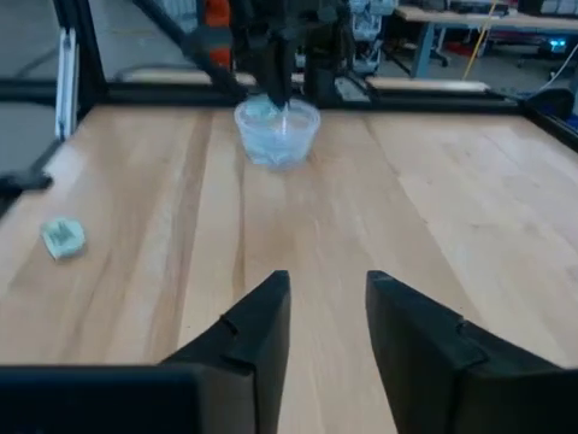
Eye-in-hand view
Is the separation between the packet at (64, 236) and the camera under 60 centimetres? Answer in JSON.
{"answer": true}
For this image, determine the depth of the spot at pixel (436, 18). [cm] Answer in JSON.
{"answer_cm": 203.9}
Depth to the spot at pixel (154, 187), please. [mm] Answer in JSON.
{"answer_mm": 428}
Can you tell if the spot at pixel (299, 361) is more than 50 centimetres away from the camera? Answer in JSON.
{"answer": false}
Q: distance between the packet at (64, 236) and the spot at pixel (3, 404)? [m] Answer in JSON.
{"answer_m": 0.357}
